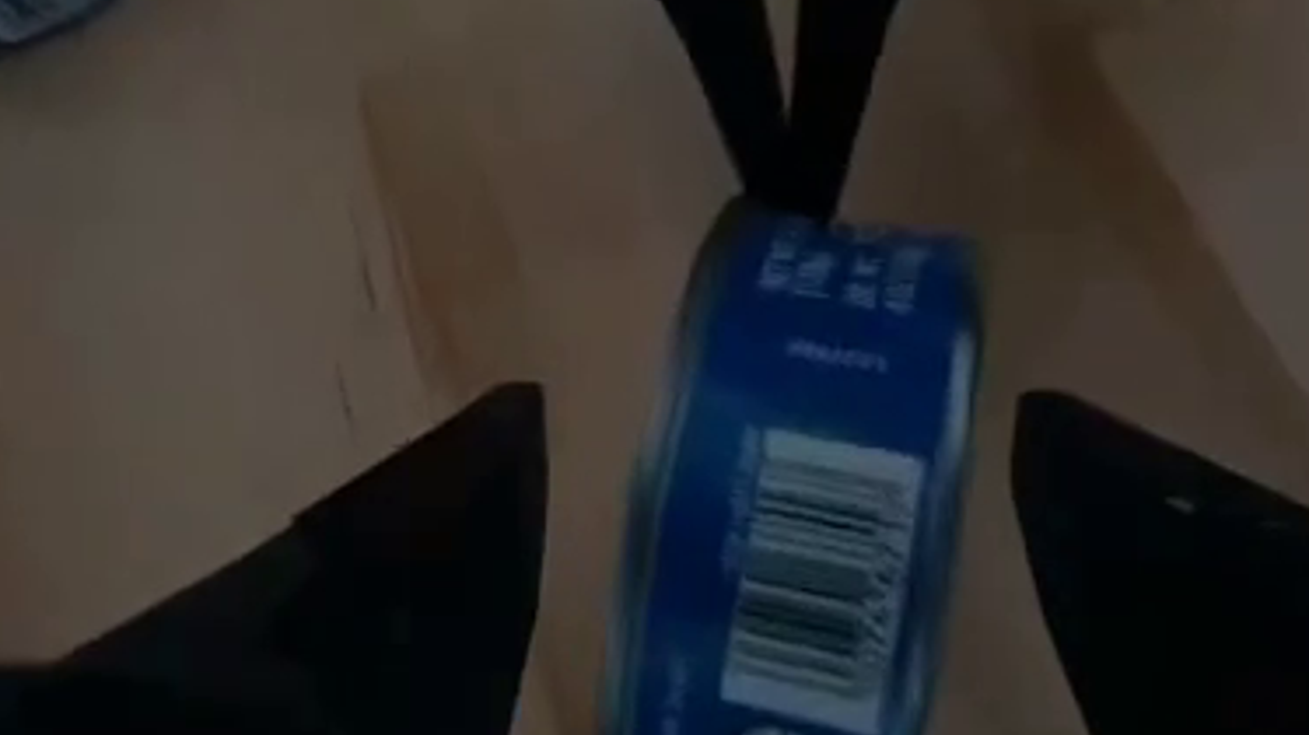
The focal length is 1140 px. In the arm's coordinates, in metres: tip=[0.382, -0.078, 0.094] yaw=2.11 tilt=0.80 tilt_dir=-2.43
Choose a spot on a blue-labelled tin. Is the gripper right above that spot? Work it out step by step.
Blue-labelled tin: at (796, 512)
Where the gripper would land: (821, 497)
Error right in the image ≈ -0.003 m
Error up in the image ≈ -0.001 m
Image right, in the arm's axes = (cos(yaw), sin(yaw)) = (cos(2.11), sin(2.11)) = (-0.513, 0.858)
Image up, in the arm's axes = (-sin(yaw), cos(yaw)) = (-0.858, -0.513)
Move = error right × image right + error up × image up = -0.003 × (-0.513, 0.858) + (-0.001) × (-0.858, -0.513) = (0.002, -0.002) m
New position = tip + move = (0.382, -0.078) + (0.002, -0.002) = (0.384, -0.080) m
Distance to move = √(0.002² + (-0.002)²) = 0.003 m
Lined up (within 0.02 m)? 0.003 < 0.02, so yes
